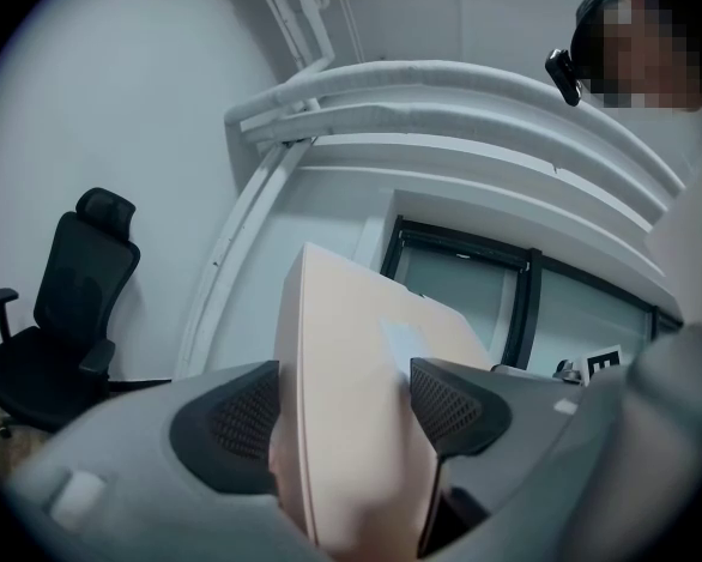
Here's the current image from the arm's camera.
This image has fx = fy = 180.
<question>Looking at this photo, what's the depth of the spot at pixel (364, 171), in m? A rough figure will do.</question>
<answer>1.03m</answer>
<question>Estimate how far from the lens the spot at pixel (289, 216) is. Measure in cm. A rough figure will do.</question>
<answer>111cm</answer>
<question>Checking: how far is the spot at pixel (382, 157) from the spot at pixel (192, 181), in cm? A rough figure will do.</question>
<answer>124cm</answer>
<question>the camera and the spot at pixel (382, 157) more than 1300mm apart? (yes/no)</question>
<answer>No</answer>
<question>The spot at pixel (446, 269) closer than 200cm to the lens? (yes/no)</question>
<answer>Yes</answer>
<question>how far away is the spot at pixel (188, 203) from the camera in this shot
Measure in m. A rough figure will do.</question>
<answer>0.88m</answer>
